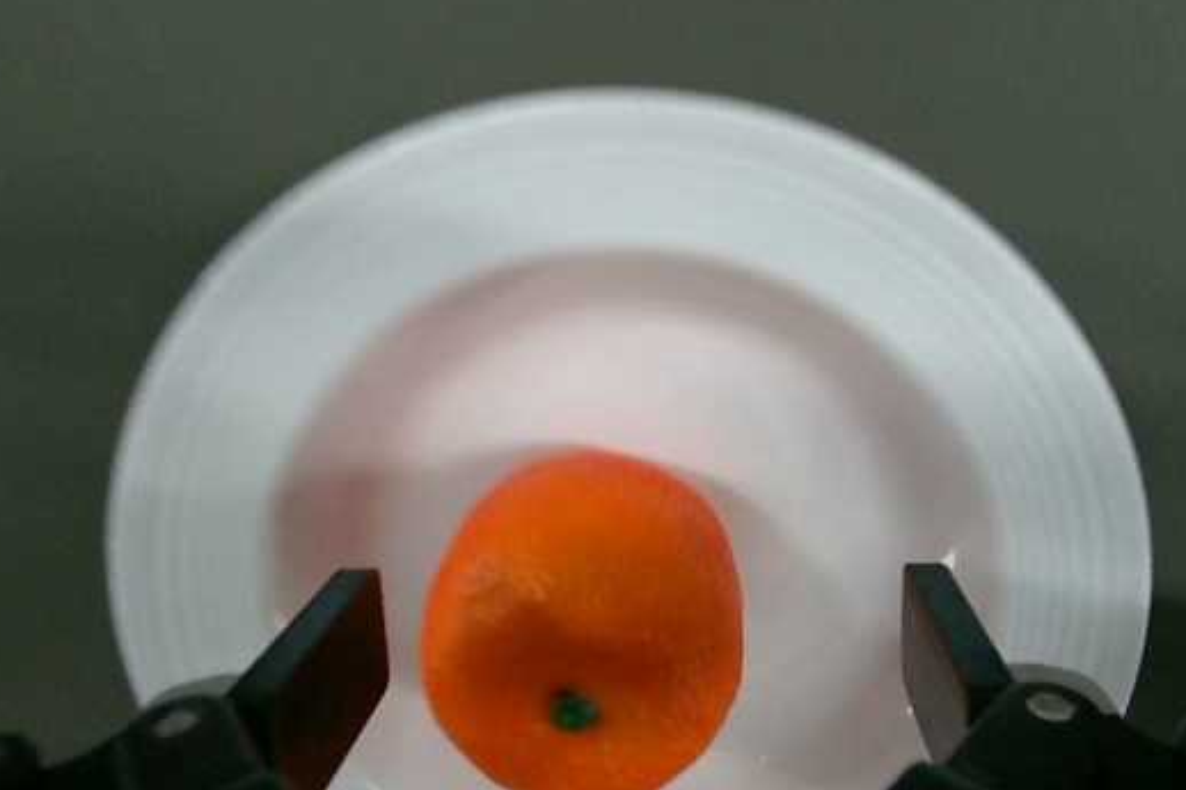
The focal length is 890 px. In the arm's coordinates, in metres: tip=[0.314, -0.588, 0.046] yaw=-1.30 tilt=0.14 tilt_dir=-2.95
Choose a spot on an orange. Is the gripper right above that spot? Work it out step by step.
Orange: at (582, 633)
Going straight down, the gripper lands at: (647, 624)
Offset right in the image ≈ -0.011 m
Offset up in the image ≈ 0.004 m
Image right, in the arm's axes = (cos(yaw), sin(yaw)) = (cos(-1.30), sin(-1.30)) = (0.267, -0.964)
Image up, in the arm's axes = (-sin(yaw), cos(yaw)) = (0.964, 0.267)
Move = offset right · image right + offset up · image up = -0.011 · (0.267, -0.964) + 0.004 · (0.964, 0.267) = (0.001, 0.012) m
Target = tip + move = (0.314, -0.588) + (0.001, 0.012) = (0.315, -0.576) m
Length of the move = √(0.001² + 0.012²) = 0.012 m
Lined up (within 0.02 m)? 0.012 < 0.02, so yes
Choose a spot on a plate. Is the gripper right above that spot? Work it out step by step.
Plate: at (699, 285)
Going straight down, the gripper lands at: (647, 624)
Offset right in the image ≈ 0.010 m
Offset up in the image ≈ 0.055 m
Image right, in the arm's axes = (cos(yaw), sin(yaw)) = (cos(-1.30), sin(-1.30)) = (0.267, -0.964)
Image up, in the arm's axes = (-sin(yaw), cos(yaw)) = (0.964, 0.267)
Move = offset right · image right + offset up · image up = 0.010 · (0.267, -0.964) + 0.055 · (0.964, 0.267) = (0.056, 0.005) m
Target = tip + move = (0.314, -0.588) + (0.056, 0.005) = (0.370, -0.583) m
Length of the move = √(0.056² + 0.005²) = 0.056 m
Lined up (within 0.02 m)? 0.056 ≥ 0.02, so no
